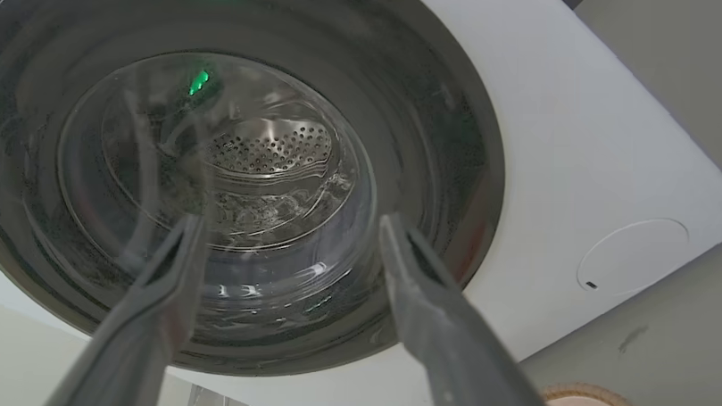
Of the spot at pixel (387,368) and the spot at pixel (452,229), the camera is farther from the spot at pixel (387,368).
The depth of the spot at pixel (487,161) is 390 millimeters.
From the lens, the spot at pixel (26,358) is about 1125 millimeters away.
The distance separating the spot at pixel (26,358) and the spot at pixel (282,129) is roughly 1234 millimeters.
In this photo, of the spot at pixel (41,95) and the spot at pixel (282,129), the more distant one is the spot at pixel (282,129).
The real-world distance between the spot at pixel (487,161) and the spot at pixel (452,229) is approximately 77 millimeters.
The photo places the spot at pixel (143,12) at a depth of 287 millimeters.
